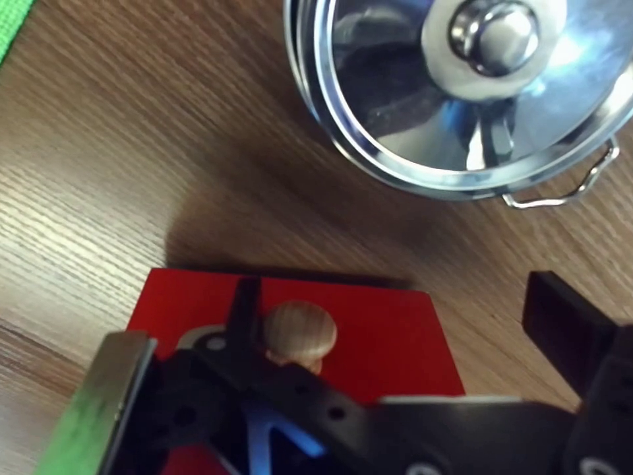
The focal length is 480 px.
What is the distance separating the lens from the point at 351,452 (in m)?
0.072

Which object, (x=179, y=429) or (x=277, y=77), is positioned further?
(x=277, y=77)

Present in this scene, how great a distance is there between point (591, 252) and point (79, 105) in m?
0.210

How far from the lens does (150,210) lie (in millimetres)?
194

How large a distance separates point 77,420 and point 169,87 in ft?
0.385

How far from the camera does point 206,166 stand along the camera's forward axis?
0.184m

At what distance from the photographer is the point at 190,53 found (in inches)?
6.37

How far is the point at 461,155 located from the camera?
14.2cm

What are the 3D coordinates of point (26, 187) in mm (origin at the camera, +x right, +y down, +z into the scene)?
(-113, -20, 189)

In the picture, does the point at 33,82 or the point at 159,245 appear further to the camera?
the point at 159,245

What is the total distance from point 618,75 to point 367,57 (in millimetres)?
65

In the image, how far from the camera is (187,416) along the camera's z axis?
0.373ft

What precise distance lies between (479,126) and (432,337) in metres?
0.085

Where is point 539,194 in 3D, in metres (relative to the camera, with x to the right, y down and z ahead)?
(0.087, -0.017, 0.190)

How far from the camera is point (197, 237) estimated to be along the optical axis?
201mm

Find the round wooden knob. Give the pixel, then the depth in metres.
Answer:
(300, 332), 0.168 metres

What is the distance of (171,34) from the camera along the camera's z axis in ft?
0.520

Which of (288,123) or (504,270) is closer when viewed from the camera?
(288,123)
